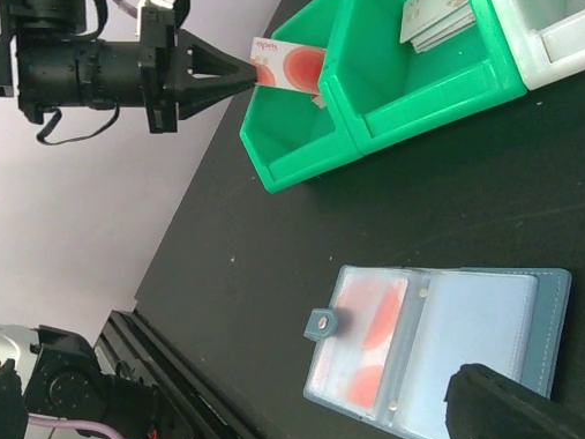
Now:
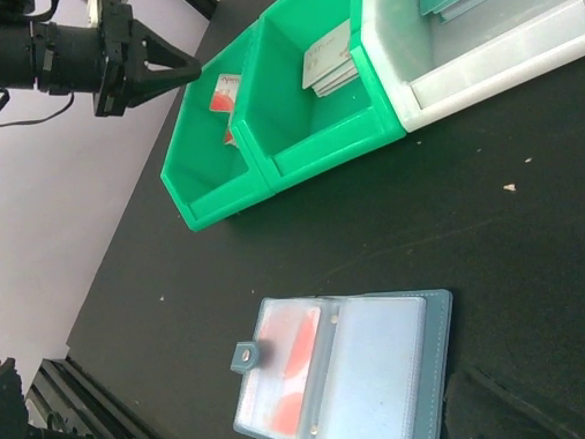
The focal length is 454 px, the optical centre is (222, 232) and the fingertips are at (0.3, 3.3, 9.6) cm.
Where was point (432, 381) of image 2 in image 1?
[539, 366]
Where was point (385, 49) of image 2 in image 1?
out of view
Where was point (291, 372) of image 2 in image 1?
[371, 344]
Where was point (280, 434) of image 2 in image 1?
[356, 406]
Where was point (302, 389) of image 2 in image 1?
[383, 363]
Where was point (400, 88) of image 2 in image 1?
[527, 37]
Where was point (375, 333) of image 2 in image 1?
[472, 310]
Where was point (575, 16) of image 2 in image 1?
out of view
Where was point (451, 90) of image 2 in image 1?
out of view
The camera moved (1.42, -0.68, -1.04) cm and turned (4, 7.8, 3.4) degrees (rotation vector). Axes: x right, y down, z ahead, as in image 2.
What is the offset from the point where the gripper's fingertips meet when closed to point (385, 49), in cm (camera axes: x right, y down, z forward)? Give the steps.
In image 1: out of view, so can't triangulate
Depth: about 28.1 cm
Right of the camera: about 10.2 cm
Down from the camera: about -11.5 cm
Offset = (right, down, depth) - fingertips = (10.2, -11.5, 28.1) - (0.3, 3.3, 9.6) = (9.9, -14.8, 18.5) cm
Between the fingers? no
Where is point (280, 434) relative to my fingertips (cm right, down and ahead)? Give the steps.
In image 1: (356, 406)
Lens distortion: small
Without the rotation = (356, 406) rotated by (-4, -7.8, -3.4) degrees = (305, 431)
Shift in x = 305 - 280 = 25 px
Pixels from centre = 305 - 222 = 83 px
Depth = (focal length * move right - pixels from centre * move ahead) / shift = (454 * 1.42 - 83 * (-1.04)) / 25 = (644.68 - (-86.32)) / 25 = 731 / 25 = 29.2 cm
Right of the camera = (x - centre x) * depth / focal length = (280 - 222) * 29.2 / 454 = 3.7 cm
Down from the camera = (y - centre y) * depth / focal length = (434 - 232) * 29.2 / 454 = 13.0 cm
Offset = (right, down, depth) - fingertips = (3.7, 13.0, 29.2) - (0.3, 3.3, 9.6) = (3.4, 9.7, 19.6) cm
Between the fingers? no
